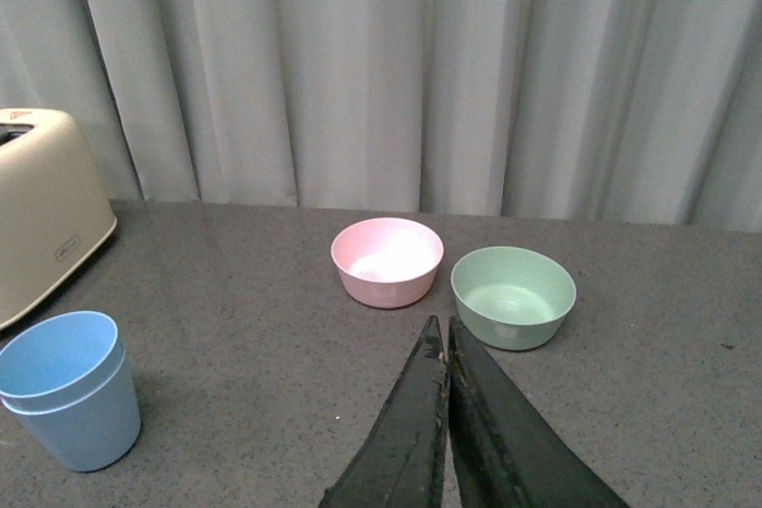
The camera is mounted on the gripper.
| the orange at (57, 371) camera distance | orange not visible |
| cups in frame | yes |
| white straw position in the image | not in the image |
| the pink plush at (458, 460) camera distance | no pink plush visible |
